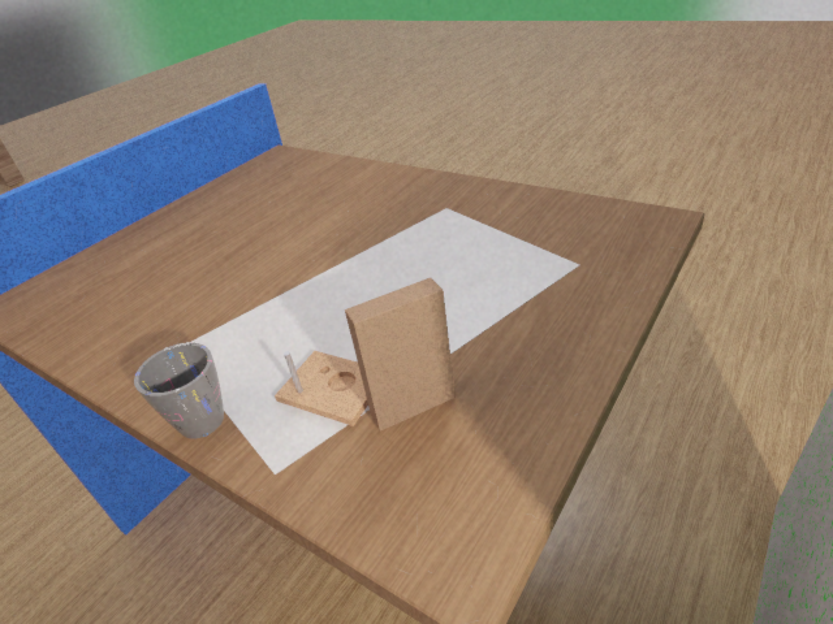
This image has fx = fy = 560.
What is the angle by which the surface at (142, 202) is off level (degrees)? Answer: 90
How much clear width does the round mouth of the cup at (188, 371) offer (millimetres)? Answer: 69
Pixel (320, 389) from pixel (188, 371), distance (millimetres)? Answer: 146
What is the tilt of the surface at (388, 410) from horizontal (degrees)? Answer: 90
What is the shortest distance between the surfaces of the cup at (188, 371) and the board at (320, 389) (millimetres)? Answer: 55
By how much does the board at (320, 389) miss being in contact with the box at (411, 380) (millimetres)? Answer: 10
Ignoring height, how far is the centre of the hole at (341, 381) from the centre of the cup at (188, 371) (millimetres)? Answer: 159
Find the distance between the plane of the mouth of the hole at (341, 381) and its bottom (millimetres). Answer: 8
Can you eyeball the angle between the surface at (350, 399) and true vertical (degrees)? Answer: 90
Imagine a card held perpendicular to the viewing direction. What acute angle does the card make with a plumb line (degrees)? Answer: 38
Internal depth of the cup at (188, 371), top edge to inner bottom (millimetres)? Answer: 78
